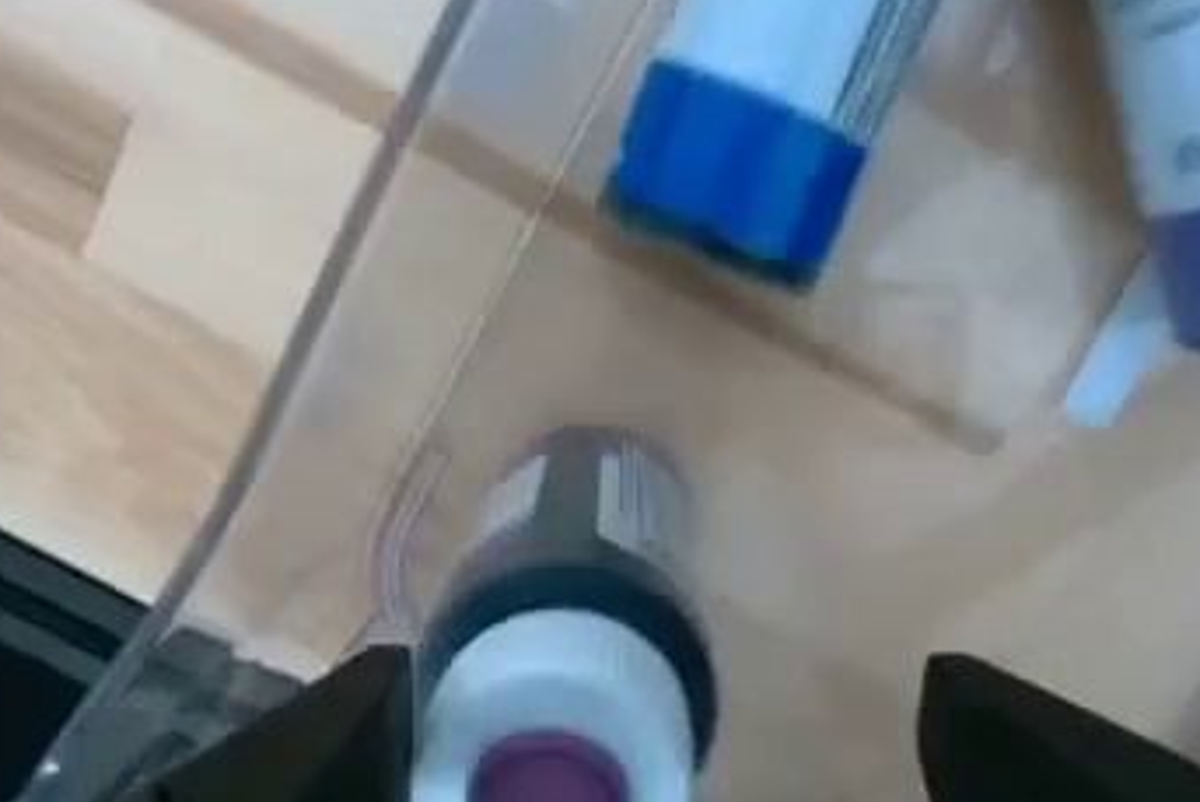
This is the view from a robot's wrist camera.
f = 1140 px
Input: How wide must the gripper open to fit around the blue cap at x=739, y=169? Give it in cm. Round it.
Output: 2
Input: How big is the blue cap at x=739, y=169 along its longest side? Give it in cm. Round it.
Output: 3
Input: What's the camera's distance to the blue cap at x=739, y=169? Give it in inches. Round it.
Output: 6
